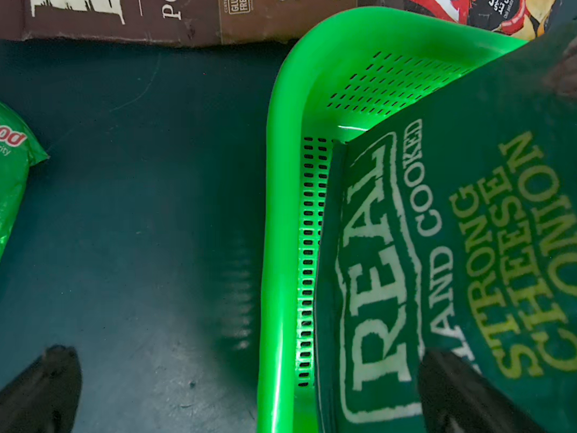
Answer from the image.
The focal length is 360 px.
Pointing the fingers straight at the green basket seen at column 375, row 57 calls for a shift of 73 millimeters to the right and 46 millimeters up.
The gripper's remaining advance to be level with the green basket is 151 millimeters.
